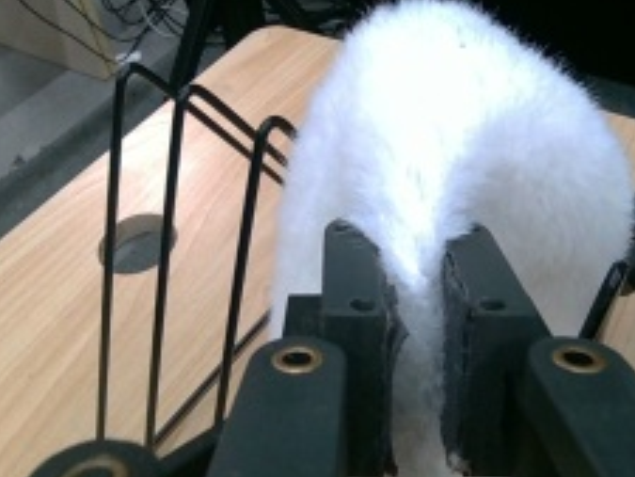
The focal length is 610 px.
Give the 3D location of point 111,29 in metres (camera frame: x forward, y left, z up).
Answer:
(1.739, 0.581, 0.591)

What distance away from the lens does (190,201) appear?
40.6 cm

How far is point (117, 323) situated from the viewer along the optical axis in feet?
1.14

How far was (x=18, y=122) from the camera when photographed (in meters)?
1.49

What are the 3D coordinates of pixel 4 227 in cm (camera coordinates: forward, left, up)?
(127.1, 64.0, 2.4)

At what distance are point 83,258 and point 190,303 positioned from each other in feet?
0.27

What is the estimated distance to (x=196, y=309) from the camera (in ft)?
1.14

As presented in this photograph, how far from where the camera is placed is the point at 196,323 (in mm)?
343

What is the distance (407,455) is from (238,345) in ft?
0.77

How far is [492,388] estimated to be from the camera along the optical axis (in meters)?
0.08

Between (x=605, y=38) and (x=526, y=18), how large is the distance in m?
0.17

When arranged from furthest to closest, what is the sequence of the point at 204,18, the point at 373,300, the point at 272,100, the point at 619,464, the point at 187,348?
the point at 204,18 → the point at 272,100 → the point at 187,348 → the point at 373,300 → the point at 619,464

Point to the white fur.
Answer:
(461, 117)

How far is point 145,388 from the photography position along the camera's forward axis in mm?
318

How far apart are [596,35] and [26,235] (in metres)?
1.21

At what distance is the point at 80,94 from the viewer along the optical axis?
5.066 feet

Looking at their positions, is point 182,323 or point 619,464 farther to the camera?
point 182,323

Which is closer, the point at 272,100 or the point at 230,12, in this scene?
the point at 272,100
